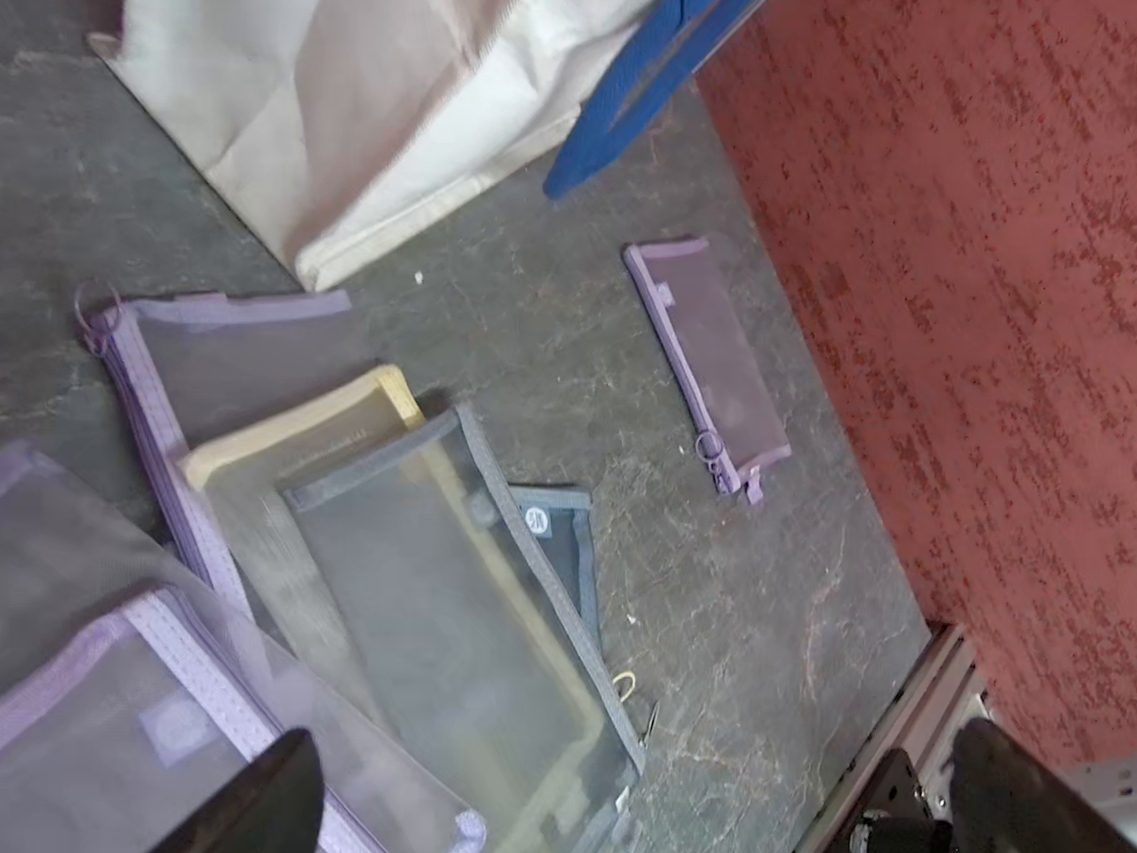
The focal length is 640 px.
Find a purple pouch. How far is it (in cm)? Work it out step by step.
Pixel: (674, 270)
Edge pixels: (666, 242), (761, 496)
Size in pixels = sqrt((761 - 666)**2 + (496 - 242)**2) = 271 px
Physical size ~ 23.1 cm
Depth = focal length * physical size / size in pixels = 640 * 23.1 / 271 = 54.6 cm
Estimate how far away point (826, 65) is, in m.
0.727
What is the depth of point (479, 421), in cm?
39.6
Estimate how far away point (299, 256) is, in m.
0.334
